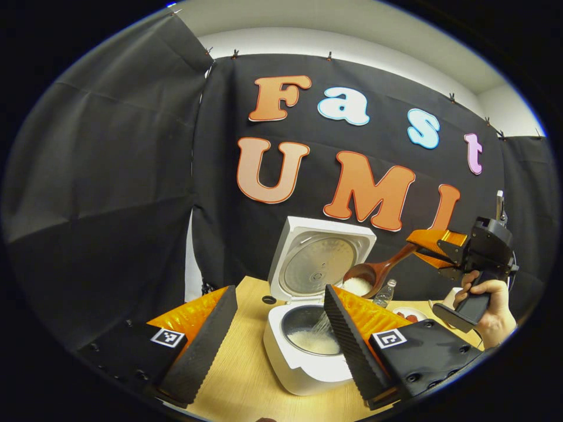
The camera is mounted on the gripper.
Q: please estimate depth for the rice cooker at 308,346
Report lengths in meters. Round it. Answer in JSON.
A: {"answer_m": 0.39}
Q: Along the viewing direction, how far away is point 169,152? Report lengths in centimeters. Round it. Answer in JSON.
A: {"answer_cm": 64}
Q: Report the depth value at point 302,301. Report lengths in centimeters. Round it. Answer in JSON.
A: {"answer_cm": 47}
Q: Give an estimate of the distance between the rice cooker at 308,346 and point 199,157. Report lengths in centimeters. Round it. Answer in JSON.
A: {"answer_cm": 98}
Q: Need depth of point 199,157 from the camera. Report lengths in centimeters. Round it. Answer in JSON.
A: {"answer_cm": 83}
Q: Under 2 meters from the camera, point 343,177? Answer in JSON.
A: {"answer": true}
